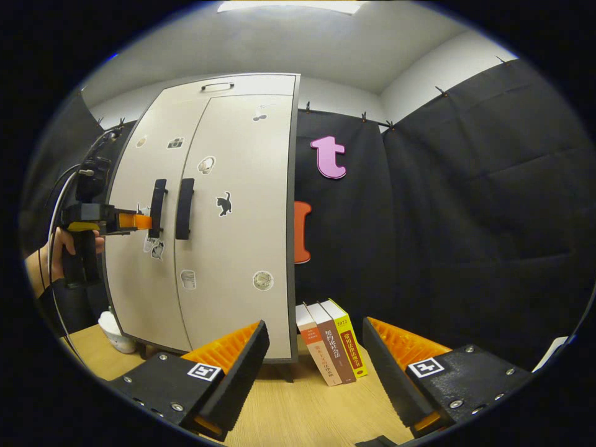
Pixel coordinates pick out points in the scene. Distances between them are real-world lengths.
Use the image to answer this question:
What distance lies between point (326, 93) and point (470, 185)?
1768 mm

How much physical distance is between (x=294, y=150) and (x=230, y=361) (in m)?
0.48

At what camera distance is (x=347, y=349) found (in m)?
0.39

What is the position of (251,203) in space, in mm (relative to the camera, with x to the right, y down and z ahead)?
(-103, -49, 426)

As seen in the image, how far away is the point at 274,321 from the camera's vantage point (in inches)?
15.89

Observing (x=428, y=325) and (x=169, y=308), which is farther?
(x=428, y=325)

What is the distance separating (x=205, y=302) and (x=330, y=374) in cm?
38.9

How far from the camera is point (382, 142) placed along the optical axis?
44.46 inches

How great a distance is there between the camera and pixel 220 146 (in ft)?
1.42

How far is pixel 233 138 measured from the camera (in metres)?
0.44

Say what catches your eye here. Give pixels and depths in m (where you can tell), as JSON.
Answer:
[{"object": "pale shoe cabinet", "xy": [212, 248], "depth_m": 0.401}, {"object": "wooden table", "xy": [298, 410]}]

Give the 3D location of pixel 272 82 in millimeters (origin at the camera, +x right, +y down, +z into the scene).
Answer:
(-99, -540, 504)

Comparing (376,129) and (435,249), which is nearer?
(435,249)

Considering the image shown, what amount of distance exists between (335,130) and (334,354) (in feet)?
4.14

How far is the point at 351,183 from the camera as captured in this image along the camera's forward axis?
1037 mm

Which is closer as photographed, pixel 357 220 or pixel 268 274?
pixel 268 274

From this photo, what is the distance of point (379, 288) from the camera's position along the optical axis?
3.151 ft

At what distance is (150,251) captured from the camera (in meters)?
0.38
